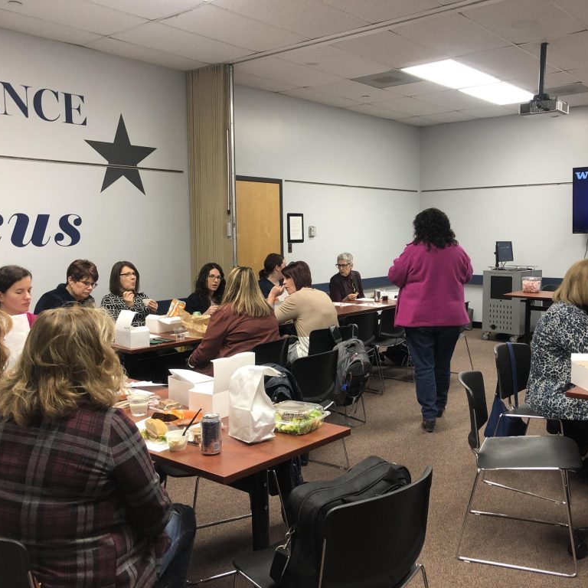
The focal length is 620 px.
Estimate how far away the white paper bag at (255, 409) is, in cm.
227.7
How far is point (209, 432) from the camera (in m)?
2.164
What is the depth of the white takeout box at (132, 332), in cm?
418.0
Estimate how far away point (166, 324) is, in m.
4.641
